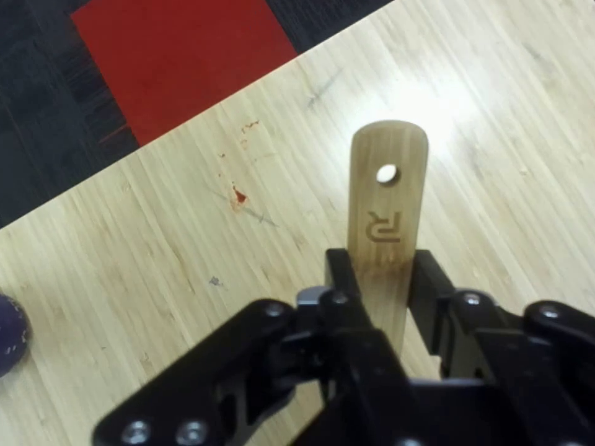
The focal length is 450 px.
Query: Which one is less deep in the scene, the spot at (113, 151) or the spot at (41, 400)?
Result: spot at (41, 400)
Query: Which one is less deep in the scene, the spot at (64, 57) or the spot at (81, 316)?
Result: spot at (81, 316)
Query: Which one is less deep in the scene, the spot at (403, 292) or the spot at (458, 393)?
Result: spot at (458, 393)
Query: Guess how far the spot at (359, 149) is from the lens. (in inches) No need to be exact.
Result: 6
